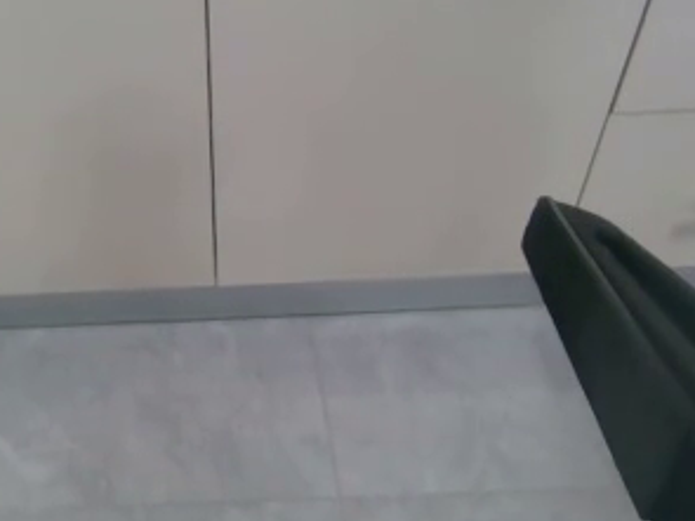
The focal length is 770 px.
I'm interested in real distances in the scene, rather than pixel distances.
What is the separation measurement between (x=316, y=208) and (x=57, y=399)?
397 mm

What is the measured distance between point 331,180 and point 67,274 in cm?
32.9

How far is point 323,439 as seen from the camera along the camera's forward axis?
90.4 cm

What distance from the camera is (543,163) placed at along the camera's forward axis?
88.0 cm

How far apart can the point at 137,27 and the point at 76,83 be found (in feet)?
0.28

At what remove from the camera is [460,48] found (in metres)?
0.76

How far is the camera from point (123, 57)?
2.286ft

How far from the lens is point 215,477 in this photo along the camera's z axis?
842mm

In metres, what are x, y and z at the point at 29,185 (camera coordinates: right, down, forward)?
(-0.340, -0.082, 0.769)

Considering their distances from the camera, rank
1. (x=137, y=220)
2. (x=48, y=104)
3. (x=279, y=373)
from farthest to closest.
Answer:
(x=279, y=373)
(x=137, y=220)
(x=48, y=104)

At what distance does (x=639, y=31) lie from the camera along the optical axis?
2.598 feet

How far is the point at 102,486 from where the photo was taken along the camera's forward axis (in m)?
0.81

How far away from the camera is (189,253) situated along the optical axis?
0.88 meters

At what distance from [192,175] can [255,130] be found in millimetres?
86

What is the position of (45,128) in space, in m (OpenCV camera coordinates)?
(-0.304, -0.134, 0.728)

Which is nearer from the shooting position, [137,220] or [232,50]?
[232,50]

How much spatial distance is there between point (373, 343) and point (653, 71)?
450 mm

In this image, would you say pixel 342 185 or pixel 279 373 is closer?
pixel 342 185

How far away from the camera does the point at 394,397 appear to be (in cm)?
96.8

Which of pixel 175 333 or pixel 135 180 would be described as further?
pixel 175 333

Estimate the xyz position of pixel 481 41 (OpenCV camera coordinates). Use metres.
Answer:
(0.121, -0.208, 0.762)

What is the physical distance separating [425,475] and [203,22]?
0.54 meters

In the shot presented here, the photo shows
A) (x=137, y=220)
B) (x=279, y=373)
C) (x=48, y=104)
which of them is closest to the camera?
(x=48, y=104)
